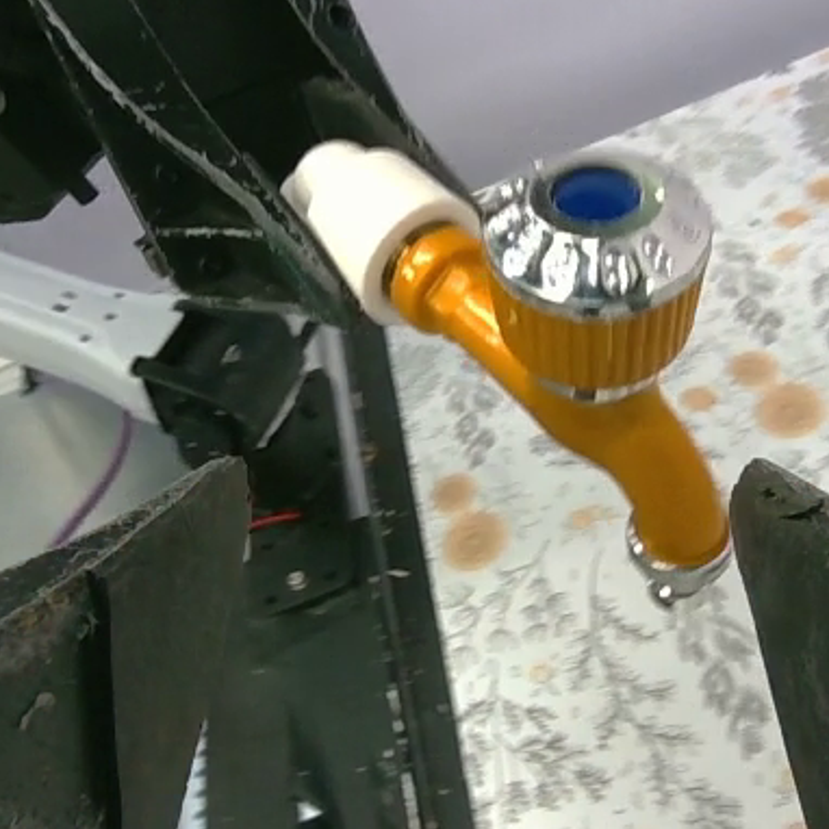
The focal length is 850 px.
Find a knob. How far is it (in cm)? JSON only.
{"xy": [597, 241], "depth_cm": 13.3}
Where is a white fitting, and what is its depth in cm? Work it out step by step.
Position in the image: (365, 198)
Edge pixels: (334, 261), (416, 165)
Apparent size = √((416 − 334)² + (261 − 165)²) = 126 px
True size ≈ 3.2 cm
Depth = focal length × true size ÷ apparent size = 850 × 3.2 ÷ 126 = 21.6 cm
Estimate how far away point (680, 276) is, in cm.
13.5
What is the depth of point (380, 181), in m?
0.210
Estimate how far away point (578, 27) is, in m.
0.741
